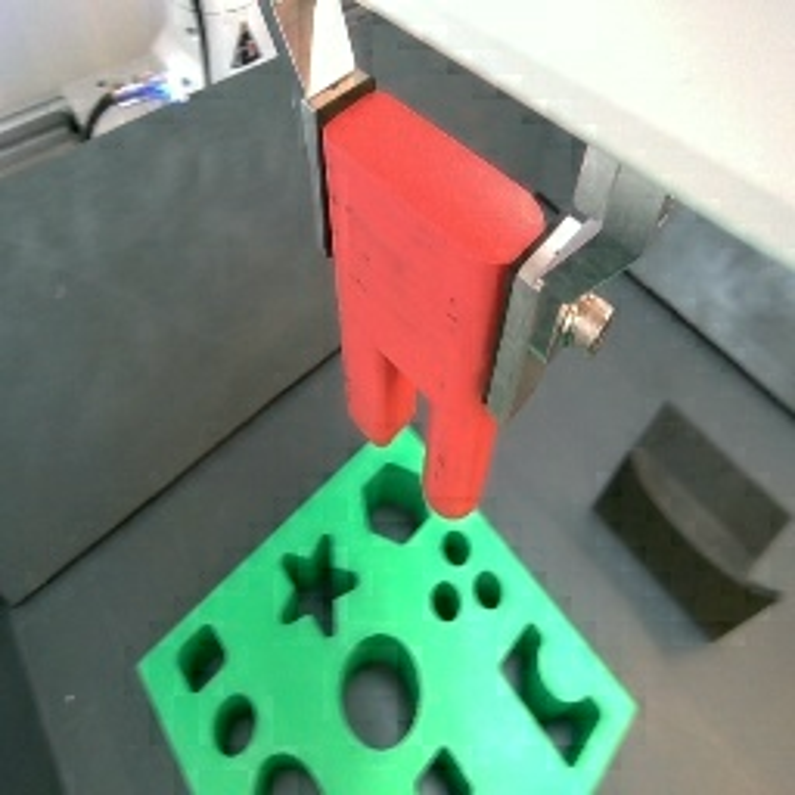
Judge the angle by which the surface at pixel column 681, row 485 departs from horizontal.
2°

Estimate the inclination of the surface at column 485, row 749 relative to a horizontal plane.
1°

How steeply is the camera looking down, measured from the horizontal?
54°

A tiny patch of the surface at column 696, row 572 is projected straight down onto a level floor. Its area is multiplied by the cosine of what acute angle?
88°

